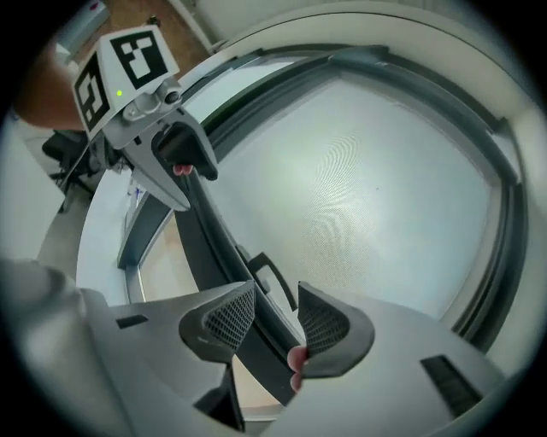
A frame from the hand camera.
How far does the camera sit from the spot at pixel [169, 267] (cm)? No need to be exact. 43 cm
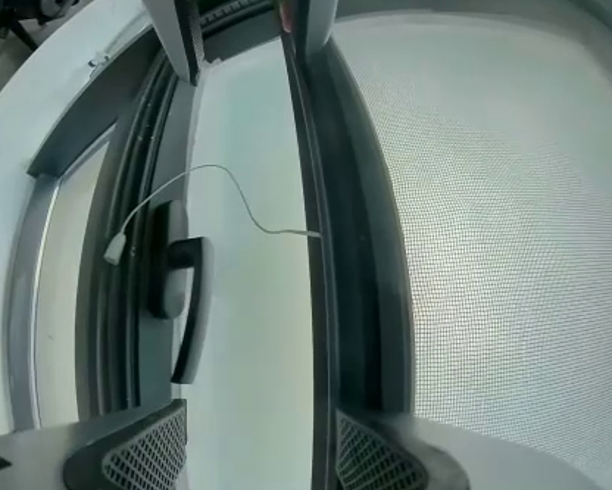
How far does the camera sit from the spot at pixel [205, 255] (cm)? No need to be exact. 17 cm
